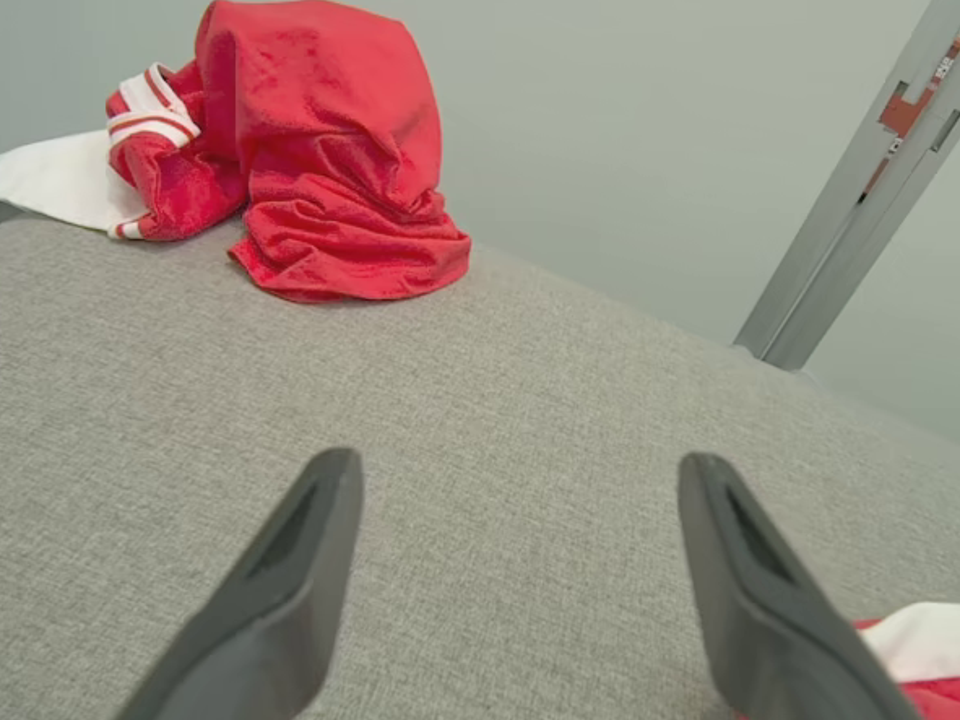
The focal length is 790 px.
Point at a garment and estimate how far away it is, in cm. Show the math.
Position in the image: (289, 124)
Edges: (109, 154), (440, 146)
Size in pixels = √((440 - 109)² + (154 - 146)²) = 331 px
Real size ≈ 15.3 cm
Depth = focal length · real size / size in pixels = 790 · 15.3 / 331 = 36.5 cm
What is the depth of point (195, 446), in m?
0.260
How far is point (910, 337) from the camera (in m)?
0.733
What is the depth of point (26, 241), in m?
0.342
